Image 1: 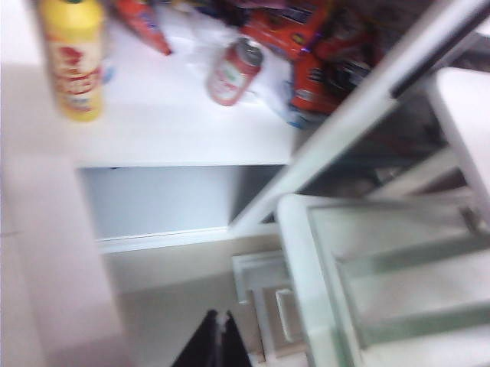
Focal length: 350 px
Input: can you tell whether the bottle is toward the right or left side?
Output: left
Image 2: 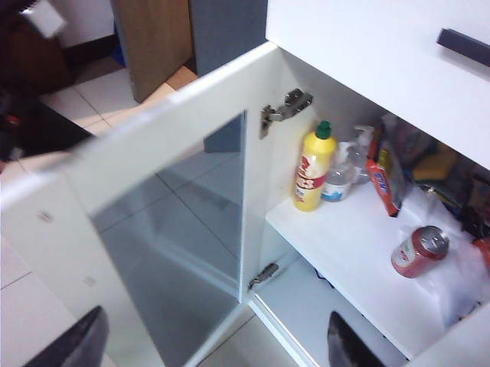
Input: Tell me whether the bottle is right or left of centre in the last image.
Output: right
